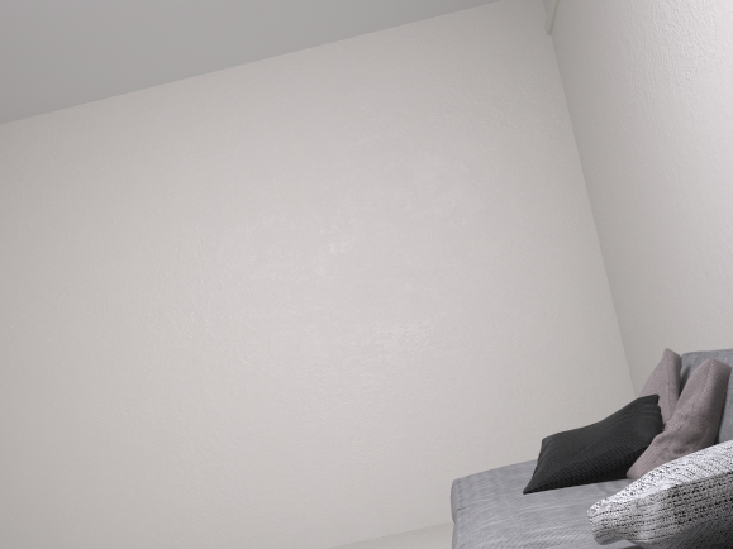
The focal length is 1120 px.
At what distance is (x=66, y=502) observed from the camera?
7316 millimetres

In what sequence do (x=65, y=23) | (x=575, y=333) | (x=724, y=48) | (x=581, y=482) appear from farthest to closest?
(x=575, y=333)
(x=65, y=23)
(x=724, y=48)
(x=581, y=482)

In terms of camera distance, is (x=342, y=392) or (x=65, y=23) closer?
(x=65, y=23)

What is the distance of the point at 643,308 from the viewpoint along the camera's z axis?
6.07 meters

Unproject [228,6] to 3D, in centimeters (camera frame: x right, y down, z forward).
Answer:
(-78, -151, 649)

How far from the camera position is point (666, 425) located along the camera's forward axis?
3015mm

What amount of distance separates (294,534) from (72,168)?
283 centimetres

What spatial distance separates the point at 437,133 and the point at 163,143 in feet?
5.92

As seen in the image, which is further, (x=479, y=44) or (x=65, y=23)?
(x=479, y=44)

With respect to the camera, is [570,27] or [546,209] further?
[546,209]

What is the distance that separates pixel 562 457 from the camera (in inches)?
127

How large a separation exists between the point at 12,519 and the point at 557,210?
4106 millimetres

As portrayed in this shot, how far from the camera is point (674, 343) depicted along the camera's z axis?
5436mm

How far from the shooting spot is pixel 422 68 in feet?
24.3

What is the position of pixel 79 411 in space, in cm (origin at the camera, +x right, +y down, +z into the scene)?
(-190, 91, 737)

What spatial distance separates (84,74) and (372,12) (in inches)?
71.6

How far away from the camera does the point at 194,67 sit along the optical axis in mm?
7358

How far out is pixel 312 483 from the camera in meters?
7.18

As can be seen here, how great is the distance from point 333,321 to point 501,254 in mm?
1169

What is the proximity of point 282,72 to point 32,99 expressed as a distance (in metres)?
1.61

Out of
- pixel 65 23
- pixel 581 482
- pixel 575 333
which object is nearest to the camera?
pixel 581 482

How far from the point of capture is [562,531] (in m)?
2.50

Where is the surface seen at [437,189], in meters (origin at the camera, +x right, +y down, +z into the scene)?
(0.46, -0.55, 7.31)
